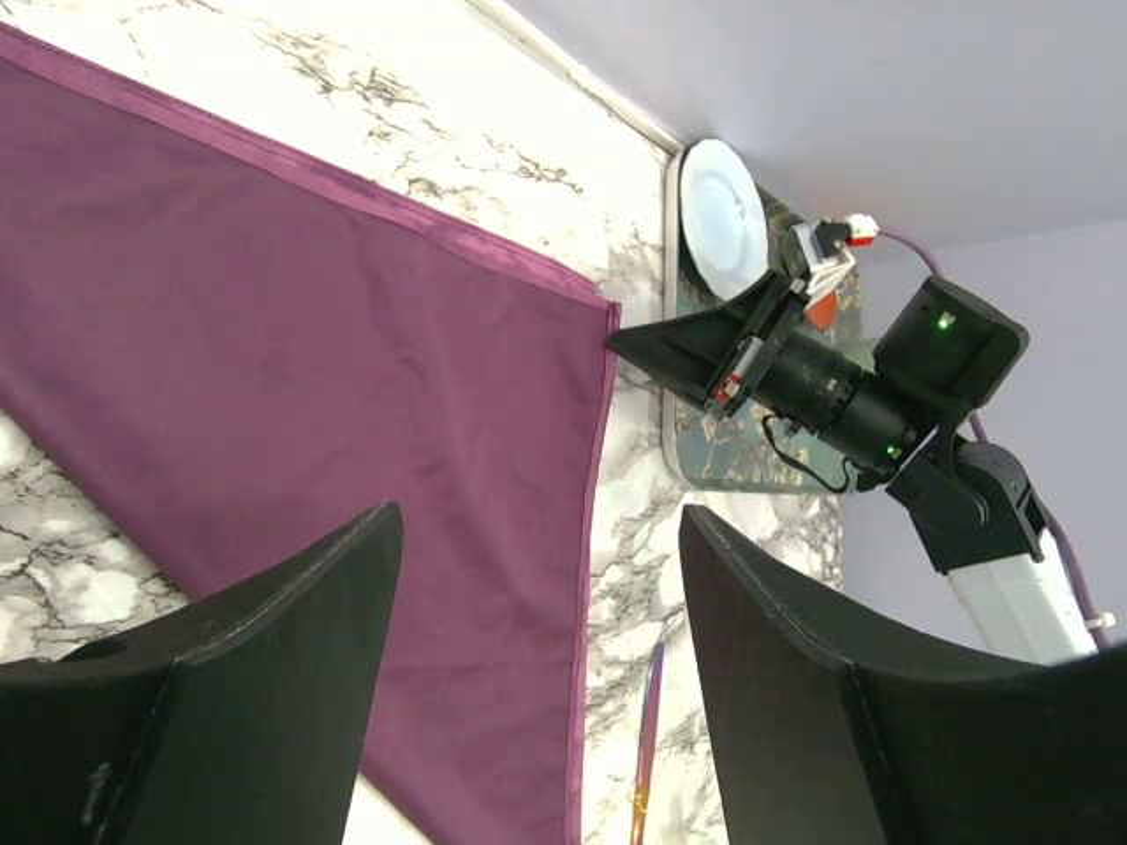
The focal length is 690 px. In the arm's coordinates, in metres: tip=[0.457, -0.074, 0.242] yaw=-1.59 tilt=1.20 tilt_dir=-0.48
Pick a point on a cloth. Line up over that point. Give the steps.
Cloth: pixel (256, 347)
Going straight down, the gripper lands at: (170, 514)
Error right in the picture ~ 0.033 m
Error up in the picture ~ 0.078 m
Picture right, in the arm's axes = (cos(yaw), sin(yaw)) = (cos(-1.59), sin(-1.59)) = (-0.019, -1.000)
Picture up, in the arm's axes = (-sin(yaw), cos(yaw)) = (1.000, -0.019)
Move = error right * picture right + error up * picture up = 0.033 * (-0.019, -1.000) + 0.078 * (1.000, -0.019) = (0.077, -0.034) m
Target = tip + move = (0.457, -0.074) + (0.077, -0.034) = (0.534, -0.108) m
Distance to move = sqrt(0.077**2 + (-0.034)**2) = 0.084 m
Lined up already (within 0.02 m)? 0.084 >= 0.02, so no
